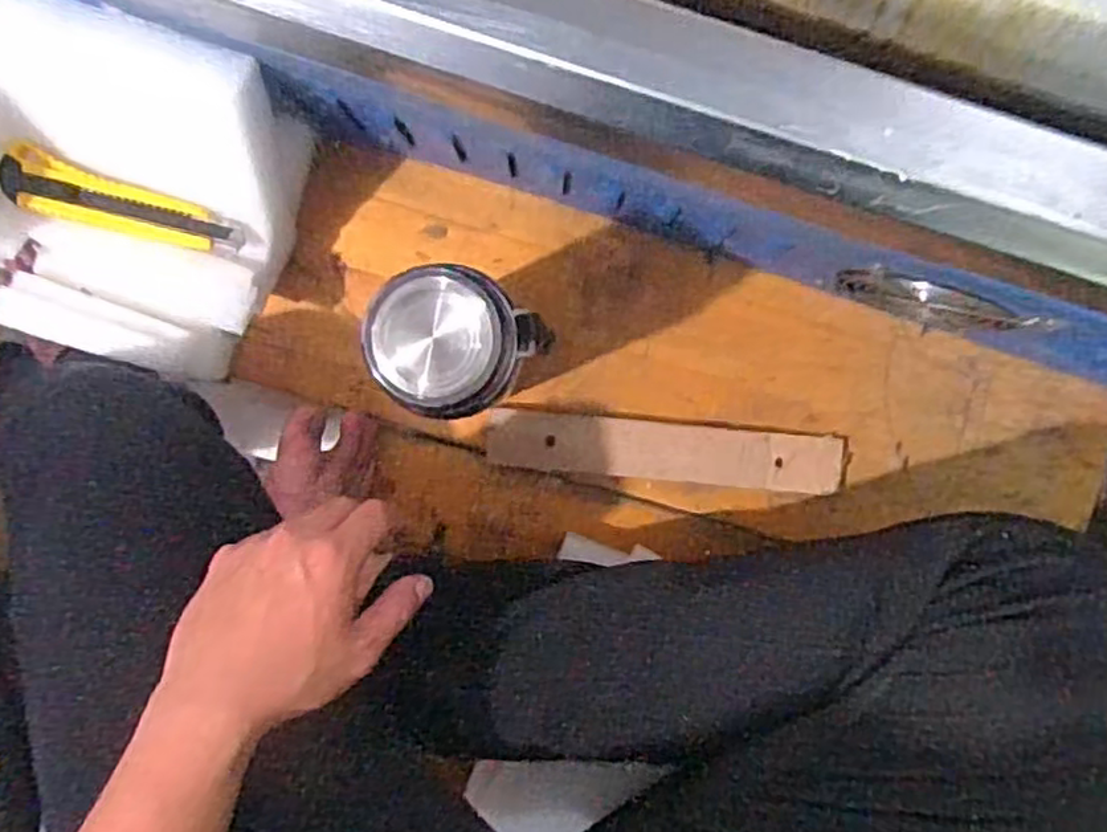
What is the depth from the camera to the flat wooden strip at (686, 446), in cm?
61.8
